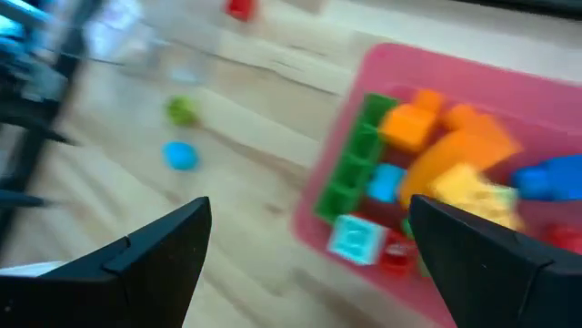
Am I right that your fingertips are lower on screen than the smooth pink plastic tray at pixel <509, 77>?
Yes.
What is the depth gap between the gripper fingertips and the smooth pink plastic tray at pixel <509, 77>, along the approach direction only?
Looking down the gripper's axis, the fingertips are behind the smooth pink plastic tray at pixel <509, 77> by 17.6 centimeters.
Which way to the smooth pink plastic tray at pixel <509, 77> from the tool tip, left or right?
Relative to the end effector, the smooth pink plastic tray at pixel <509, 77> falls on the right.
